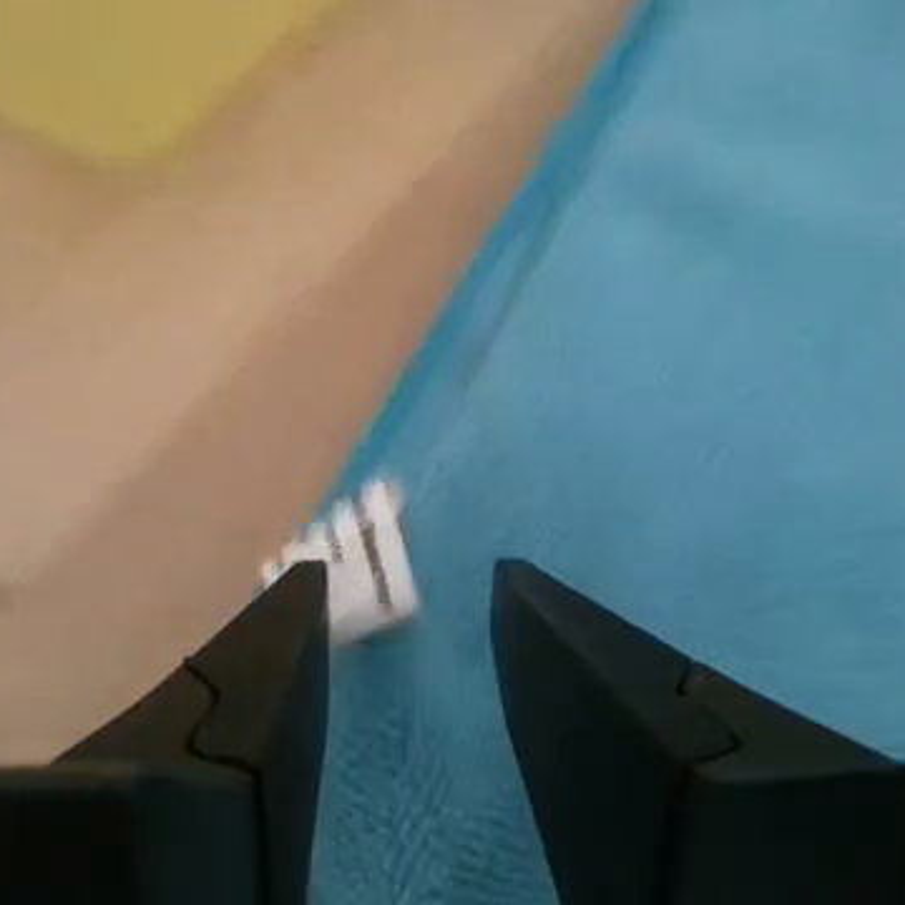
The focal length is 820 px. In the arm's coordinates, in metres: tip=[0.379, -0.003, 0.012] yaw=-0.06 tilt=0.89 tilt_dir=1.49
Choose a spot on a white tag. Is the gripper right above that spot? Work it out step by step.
White tag: pixel (363, 559)
Going straight down, the gripper lands at: (401, 648)
Error right in the picture ~ -0.006 m
Error up in the picture ~ 0.015 m
Picture right, in the arm's axes = (cos(yaw), sin(yaw)) = (cos(-0.06), sin(-0.06)) = (0.998, -0.060)
Picture up, in the arm's axes = (-sin(yaw), cos(yaw)) = (0.060, 0.998)
Move = error right * picture right + error up * picture up = -0.006 * (0.998, -0.060) + 0.015 * (0.060, 0.998) = (-0.005, 0.015) m
Target = tip + move = (0.379, -0.003) + (-0.005, 0.015) = (0.374, 0.012) m
Distance to move = sqrt((-0.005)**2 + 0.015**2) = 0.016 m
Lined up (within 0.02 m)? 0.016 < 0.02, so yes
